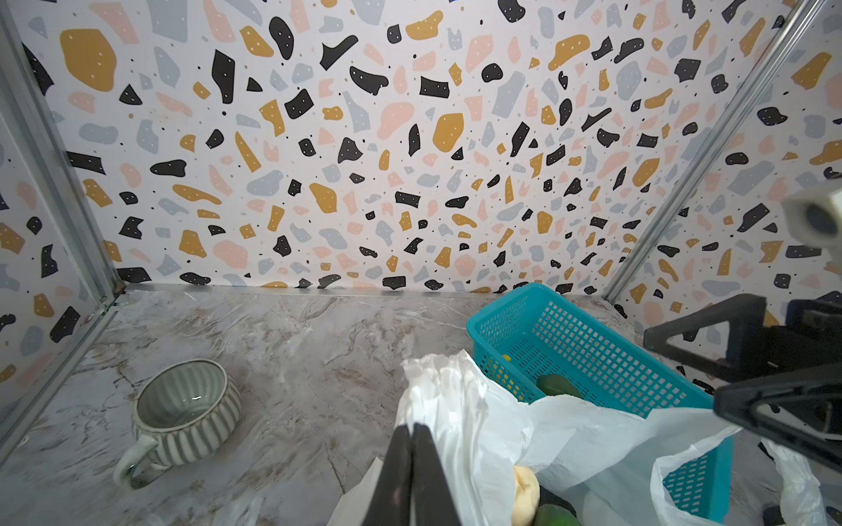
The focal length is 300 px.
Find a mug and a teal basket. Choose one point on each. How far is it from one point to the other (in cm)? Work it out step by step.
Mug: pixel (185, 408), depth ~ 37.3 cm
Teal basket: pixel (533, 335), depth ~ 63.4 cm
Difference across the image ~ 54.4 cm
Depth difference = 63.4 - 37.3 = 26.1 cm
Total distance = sqrt(difference across the image**2 + depth difference**2) = sqrt(54.4**2 + 26.1**2) = 60.3 cm
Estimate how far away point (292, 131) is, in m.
0.479
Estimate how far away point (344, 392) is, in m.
0.460
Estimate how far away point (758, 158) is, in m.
0.619
